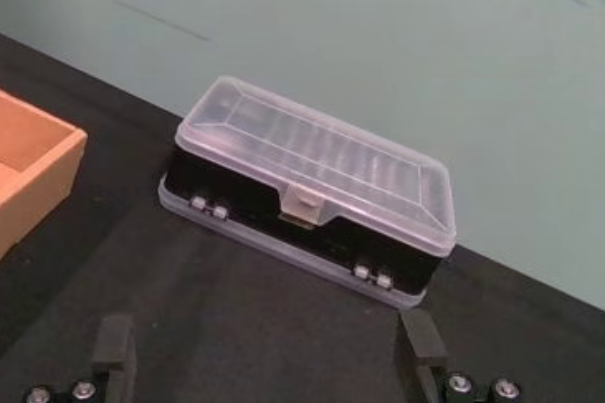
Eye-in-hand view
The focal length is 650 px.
Q: how long the box near x=268, y=170 is, in cm? Leave out the unit.
A: 15.0
Q: Distance of the box near x=268, y=170 from the lens, in cm? Leave out the unit.
A: 33.7
